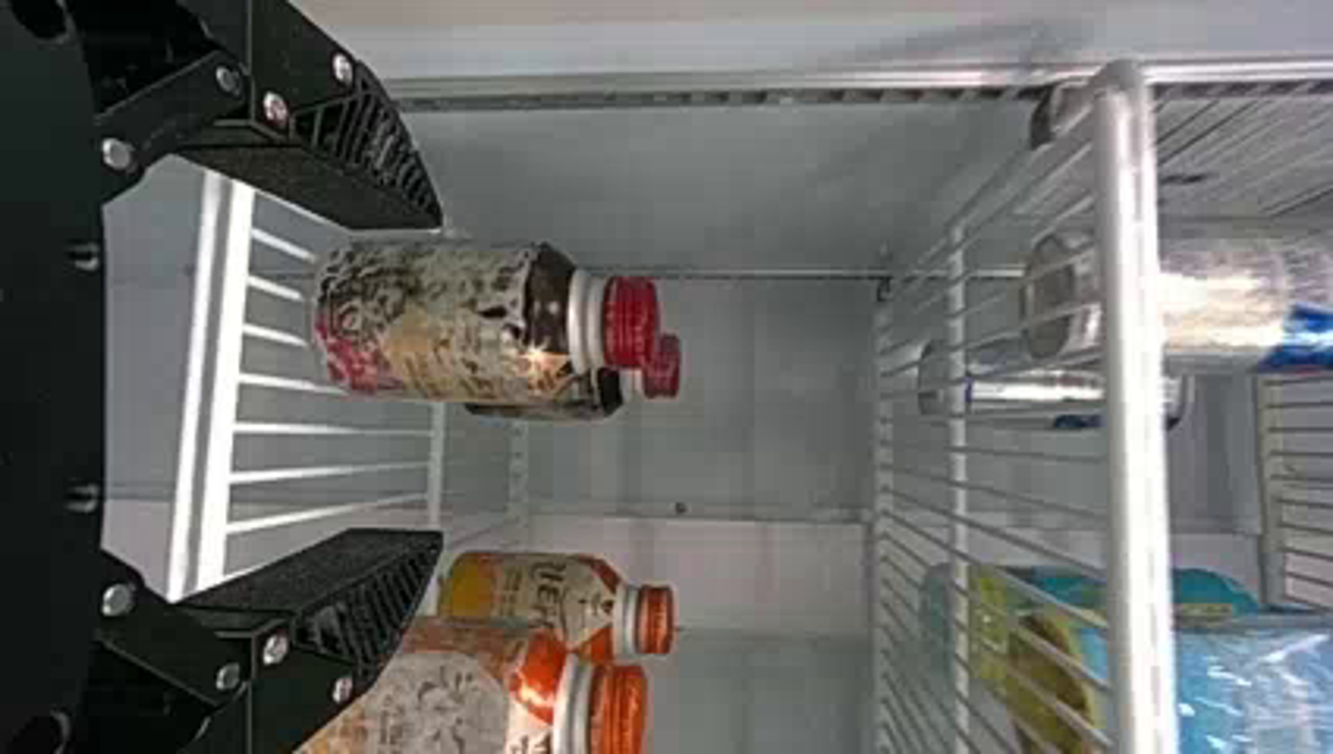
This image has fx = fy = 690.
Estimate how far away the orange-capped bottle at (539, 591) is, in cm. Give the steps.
True span: about 13.0 cm
Edge pixels: (455, 566), (674, 633)
Span in pixels = sqrt((674 - 455)^2 + (633 - 566)^2) = 229 px
Distance from the camera = focal length * true span / span in pixels = 690 * 13.0 / 229 = 39.2 cm
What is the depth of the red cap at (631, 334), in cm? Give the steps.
True span: about 3.5 cm
Edge pixels: (631, 278), (631, 366)
Span in pixels = 366 - 278 = 88 px
Distance from the camera = focal length * true span / span in pixels = 690 * 3.5 / 88 = 27.4 cm
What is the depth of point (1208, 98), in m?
0.246
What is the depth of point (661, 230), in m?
0.427
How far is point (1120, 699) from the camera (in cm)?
18.3
